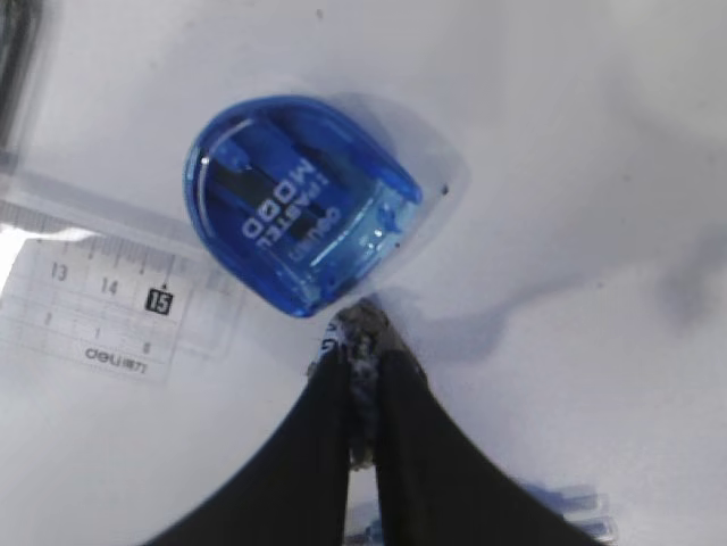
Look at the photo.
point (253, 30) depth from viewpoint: 10.9 centimetres
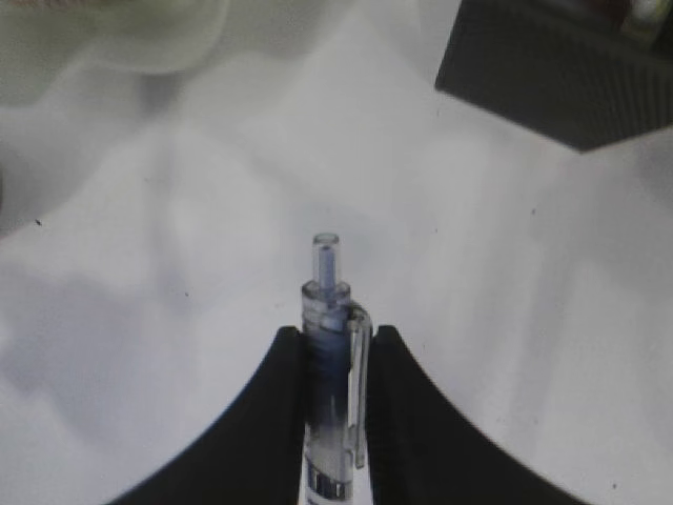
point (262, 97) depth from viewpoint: 23.0 centimetres
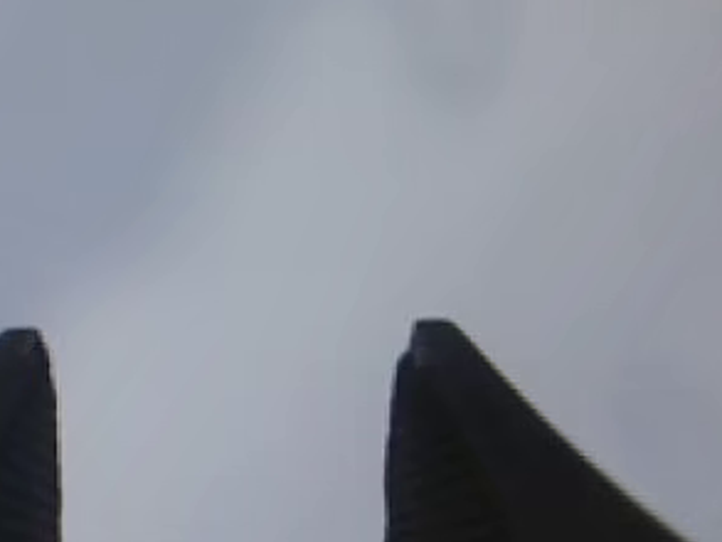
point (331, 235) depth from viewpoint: 31.2 centimetres
